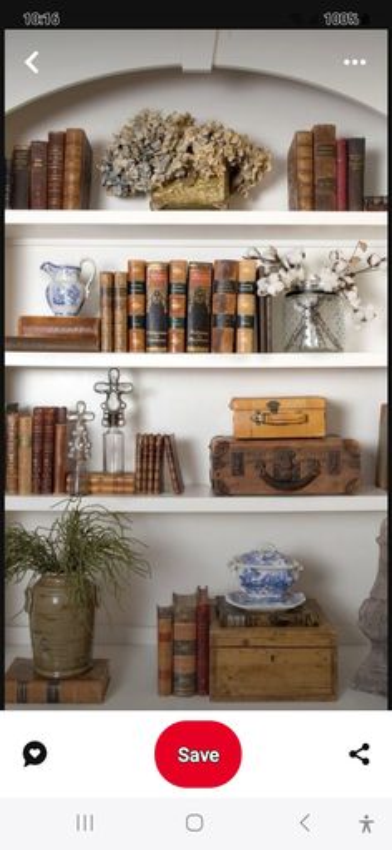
1. Can you tell how far the glass vase @ (313, 321) is from the camera in centimetres?
298 centimeters
2. How far into the scene is the point at (331, 474), counting from the camera in centimetres?
296 centimeters
3. What's the depth to the blue and white lidded tureen @ (266, 573) in centimetres?
286 centimeters
4. What's the camera's distance to the point at (166, 674) in centimetres?
278 centimeters
5. what is distance between the blue and white lidded tureen @ (266, 573) and the glass vase @ (313, 321)
Report lengths in centimetres.
66 centimeters
6. For this image, determine the depth of the hardcover book @ (55, 687). Report lengths in centimetres.
268 centimeters
7. Depth reading at the vintage suitcase @ (284, 466) in centimetres?
295 centimeters
8. Could you estimate how far the point at (233, 250) is from the camera in centimetres?
314 centimeters
